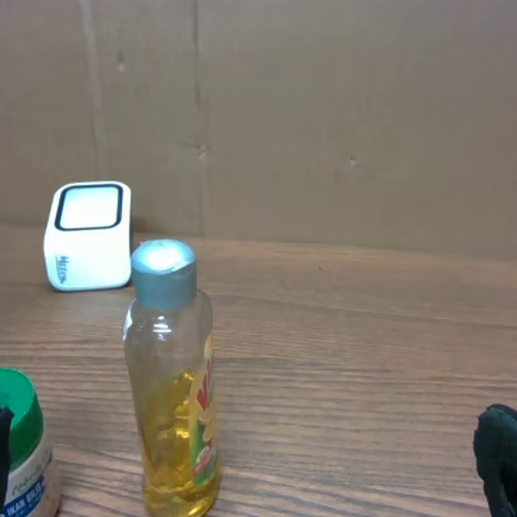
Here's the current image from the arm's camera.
left or right of the jaws: the yellow bottle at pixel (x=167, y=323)
Answer in a sentence.
=> With respect to the fingers, the yellow bottle is located on the left.
How much further along its pointing direction must the tool tip go to reach the level of the yellow bottle? Answer in a sentence.
=> The forward distance from the fingertips along the approach axis to the yellow bottle is 119 millimetres.
what's the forward distance to the green-lidded jar at pixel (x=2, y=385) from the fingertips along the gripper's axis
Answer in a sentence.
=> Measured along the approach axis, the fingertips are short of the green-lidded jar at pixel (x=2, y=385) by 128 millimetres.
gripper to the green-lidded jar at pixel (x=2, y=385): go left or go right? Answer in a sentence.
=> In the photo, the green-lidded jar at pixel (x=2, y=385) is found to the left of the gripper.
